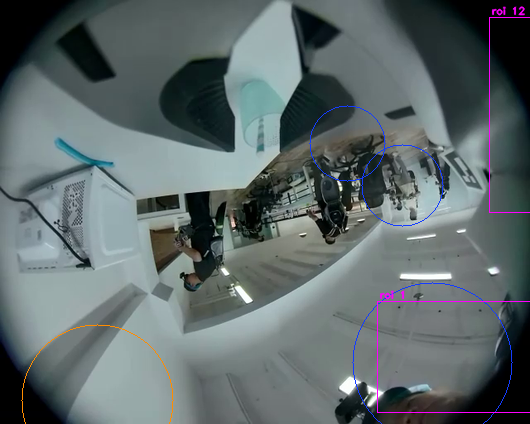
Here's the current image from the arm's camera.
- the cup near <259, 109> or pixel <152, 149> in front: The cup near <259, 109>
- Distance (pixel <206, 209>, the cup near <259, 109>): 1.43 m
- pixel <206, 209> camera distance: 1.40 m
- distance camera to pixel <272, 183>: 2.81 m
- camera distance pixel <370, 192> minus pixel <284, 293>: -0.29 m
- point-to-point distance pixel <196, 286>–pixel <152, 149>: 1.59 m
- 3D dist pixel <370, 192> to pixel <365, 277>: 3.18 m
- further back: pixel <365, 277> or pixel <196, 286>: Pixel <365, 277>
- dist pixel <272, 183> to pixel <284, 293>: 2.21 m
